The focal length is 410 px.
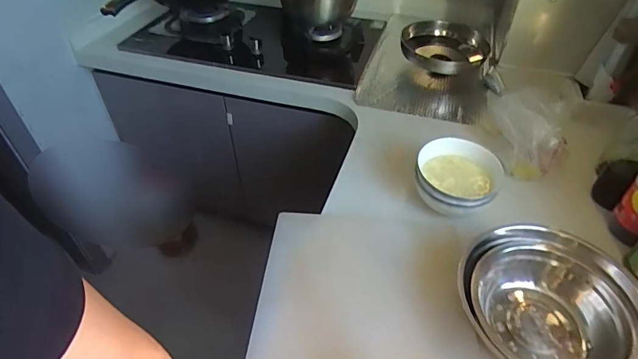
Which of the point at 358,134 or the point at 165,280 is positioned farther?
the point at 165,280

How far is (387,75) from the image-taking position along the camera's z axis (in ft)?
3.73

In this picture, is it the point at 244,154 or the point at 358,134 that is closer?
the point at 358,134

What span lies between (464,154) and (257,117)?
748mm

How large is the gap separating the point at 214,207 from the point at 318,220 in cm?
113.0

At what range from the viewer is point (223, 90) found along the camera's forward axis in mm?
1274

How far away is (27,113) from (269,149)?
2.556ft

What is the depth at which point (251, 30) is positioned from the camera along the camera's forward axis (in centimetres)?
188.6

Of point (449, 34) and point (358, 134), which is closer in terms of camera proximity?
point (358, 134)

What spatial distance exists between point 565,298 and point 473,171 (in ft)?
0.84

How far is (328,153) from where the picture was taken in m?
1.34

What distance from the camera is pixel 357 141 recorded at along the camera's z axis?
40.40 inches

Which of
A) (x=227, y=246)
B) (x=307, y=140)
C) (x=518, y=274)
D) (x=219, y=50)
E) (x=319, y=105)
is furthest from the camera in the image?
(x=227, y=246)

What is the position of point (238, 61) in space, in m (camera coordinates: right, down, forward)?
(-0.285, -0.418, 1.442)

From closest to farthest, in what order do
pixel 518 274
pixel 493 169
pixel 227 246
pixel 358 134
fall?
1. pixel 518 274
2. pixel 493 169
3. pixel 358 134
4. pixel 227 246

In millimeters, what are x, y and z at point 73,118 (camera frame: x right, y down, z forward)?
(-830, -205, 1385)

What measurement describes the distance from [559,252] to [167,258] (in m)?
1.45

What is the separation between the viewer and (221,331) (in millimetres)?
1714

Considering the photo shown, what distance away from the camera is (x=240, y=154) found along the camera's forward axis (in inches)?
60.27

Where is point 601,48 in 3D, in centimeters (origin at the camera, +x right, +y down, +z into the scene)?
(63.8, -29.7, 92.4)

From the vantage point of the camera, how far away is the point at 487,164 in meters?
0.73

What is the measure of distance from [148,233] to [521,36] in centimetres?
145.5

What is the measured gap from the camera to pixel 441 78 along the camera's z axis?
1.16m
